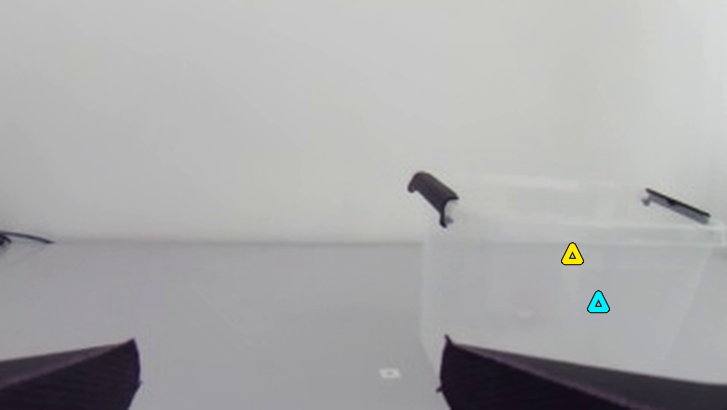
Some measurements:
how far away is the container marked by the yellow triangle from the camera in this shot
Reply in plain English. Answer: That's 34.6 centimeters.
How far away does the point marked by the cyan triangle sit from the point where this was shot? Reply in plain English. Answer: The camera is 37.0 centimeters from the point marked by the cyan triangle.
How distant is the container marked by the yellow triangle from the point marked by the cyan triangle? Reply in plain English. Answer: Close to 6.1 centimeters.
